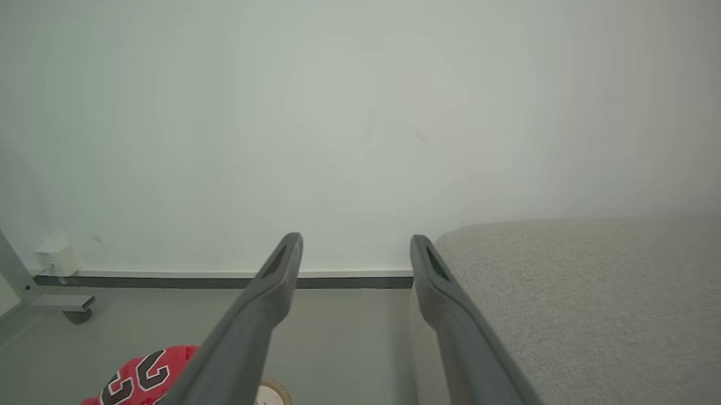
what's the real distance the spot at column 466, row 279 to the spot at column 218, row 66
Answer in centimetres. A straight line from the spot at column 466, row 279 to the spot at column 218, row 66 would be 61.1 centimetres long.
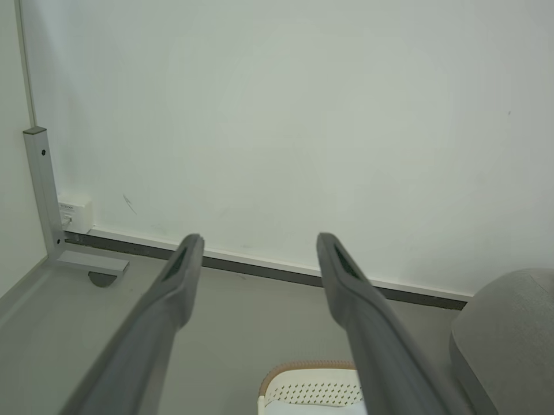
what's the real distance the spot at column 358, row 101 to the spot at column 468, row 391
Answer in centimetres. A straight line from the spot at column 358, row 101 to the spot at column 468, row 391 would be 69.7 centimetres long.
